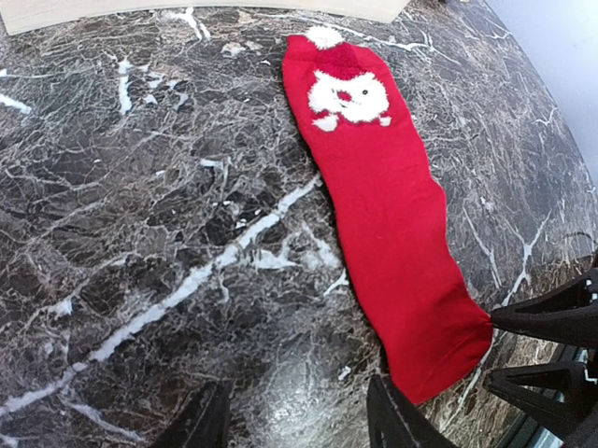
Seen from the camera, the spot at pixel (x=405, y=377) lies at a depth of 5.9in.
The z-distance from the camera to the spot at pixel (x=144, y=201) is 5.3in.
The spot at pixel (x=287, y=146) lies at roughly 6.7in from the camera.
